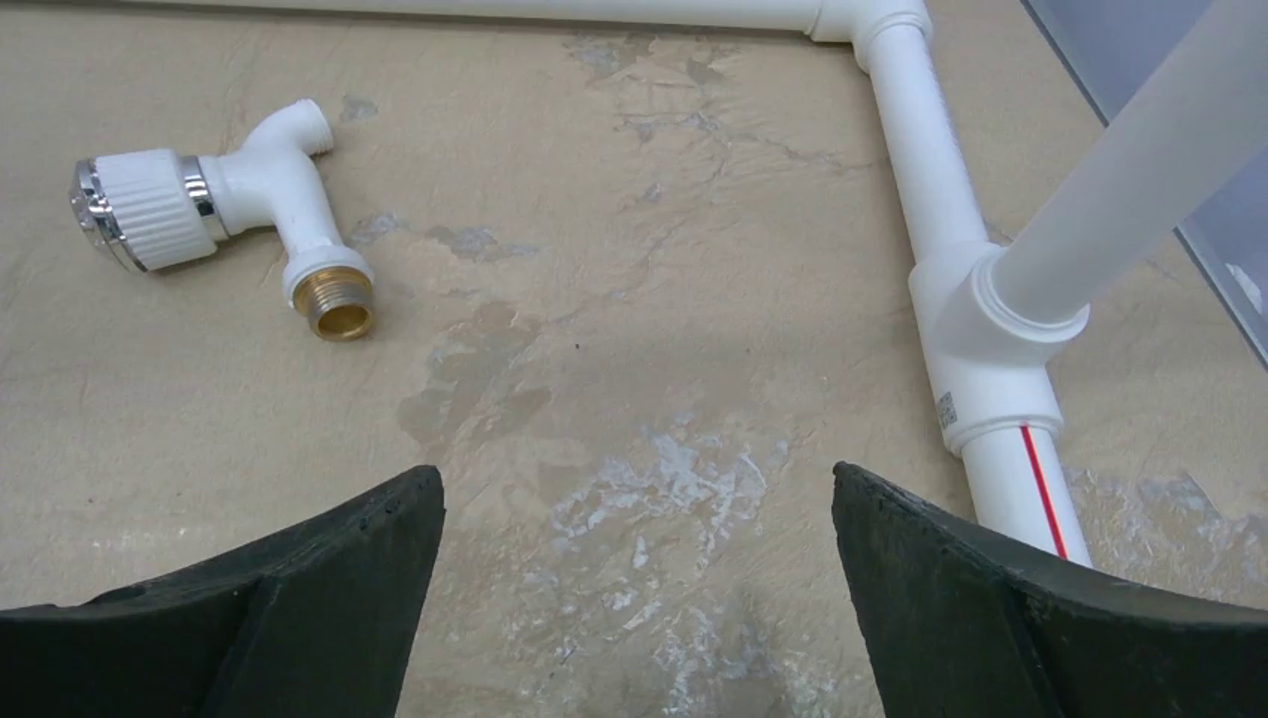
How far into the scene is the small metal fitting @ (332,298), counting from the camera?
207 mm
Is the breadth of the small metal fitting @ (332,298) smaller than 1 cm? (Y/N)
N
